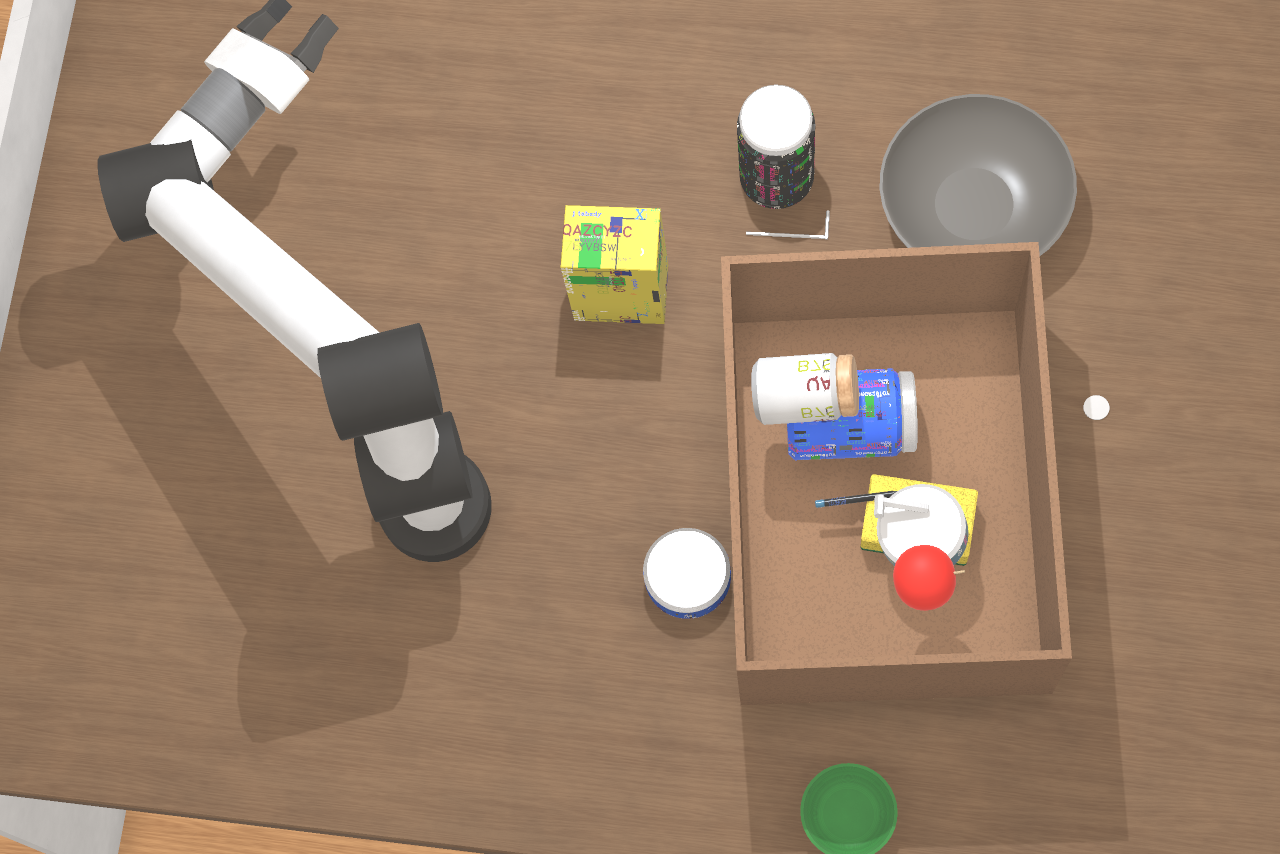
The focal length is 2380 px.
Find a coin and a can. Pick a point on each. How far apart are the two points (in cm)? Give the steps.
Coin: pixel (1096, 407), depth ≈ 236.9 cm
Can: pixel (924, 526), depth ≈ 226.0 cm
Gap across the image ≈ 21.7 cm
Depth gap = 236.9 - 226.0 = 10.9 cm
Straight-line distance = sqrt(gap across the image^2 + depth gap^2) = sqrt(21.7^2 + 10.9^2) = 24.3 cm
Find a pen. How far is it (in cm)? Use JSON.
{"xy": [851, 499], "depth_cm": 231.1}
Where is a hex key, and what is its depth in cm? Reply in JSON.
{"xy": [797, 235], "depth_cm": 244.1}
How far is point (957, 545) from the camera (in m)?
2.249
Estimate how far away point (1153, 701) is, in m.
2.281
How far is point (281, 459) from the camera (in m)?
2.408
